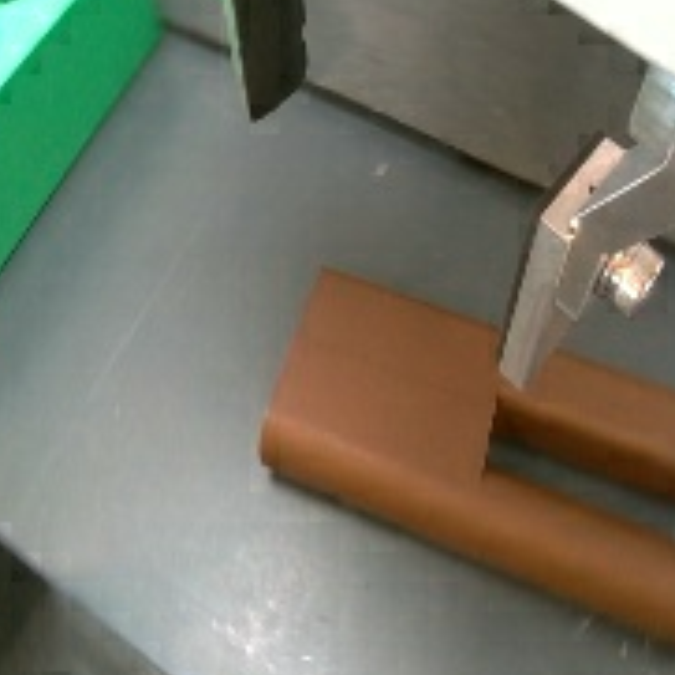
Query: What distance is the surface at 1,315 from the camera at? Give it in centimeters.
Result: 25.9 cm
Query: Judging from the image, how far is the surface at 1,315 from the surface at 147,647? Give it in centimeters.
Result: 13.4 cm
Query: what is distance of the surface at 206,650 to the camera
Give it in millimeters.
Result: 196 mm
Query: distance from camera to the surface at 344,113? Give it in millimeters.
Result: 302 mm
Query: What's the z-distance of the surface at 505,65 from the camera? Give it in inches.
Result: 10.3 in
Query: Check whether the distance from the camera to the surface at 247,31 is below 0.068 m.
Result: No
